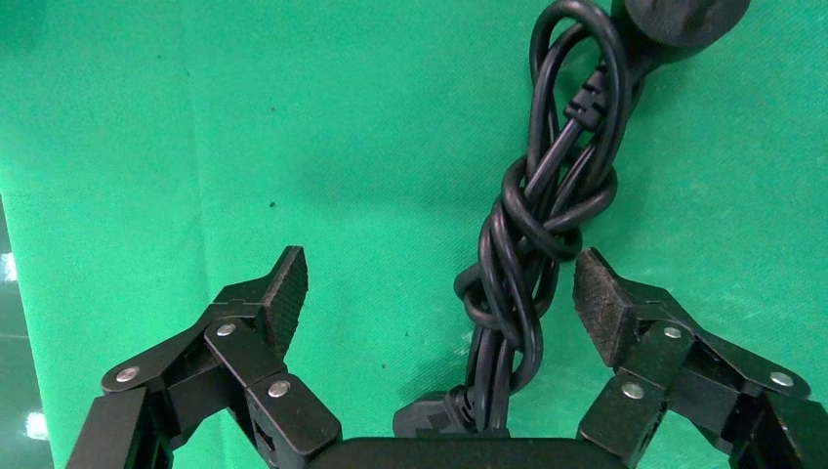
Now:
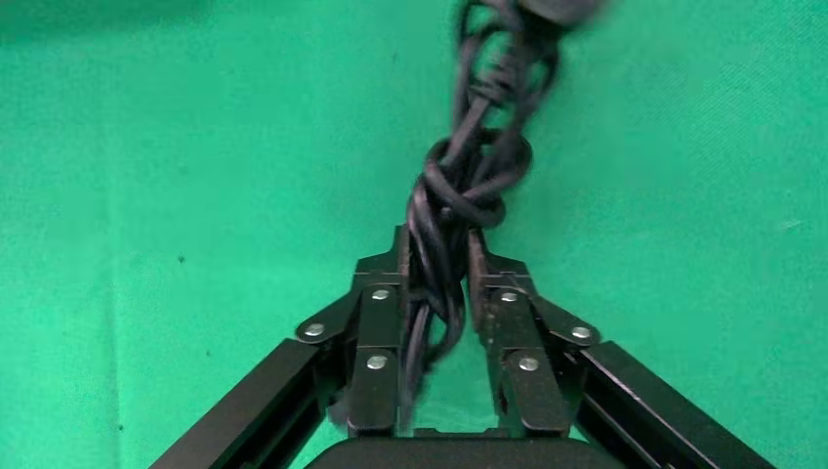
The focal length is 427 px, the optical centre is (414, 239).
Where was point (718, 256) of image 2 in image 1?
out of view
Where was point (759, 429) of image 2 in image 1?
out of view
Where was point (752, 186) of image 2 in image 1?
out of view
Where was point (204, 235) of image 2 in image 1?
[297, 180]
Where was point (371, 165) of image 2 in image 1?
[490, 101]
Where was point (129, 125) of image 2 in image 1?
[213, 56]
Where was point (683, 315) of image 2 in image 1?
out of view
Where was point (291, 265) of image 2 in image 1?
[393, 214]
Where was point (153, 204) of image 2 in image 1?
[242, 145]
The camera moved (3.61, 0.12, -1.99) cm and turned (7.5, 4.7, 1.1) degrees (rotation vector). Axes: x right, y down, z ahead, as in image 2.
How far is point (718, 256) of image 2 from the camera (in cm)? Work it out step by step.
In image 1: out of view, so can't triangulate
Estimated depth ≈ 18.6 cm
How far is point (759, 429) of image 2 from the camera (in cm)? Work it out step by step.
In image 1: out of view, so can't triangulate
Estimated depth ≈ 19.1 cm
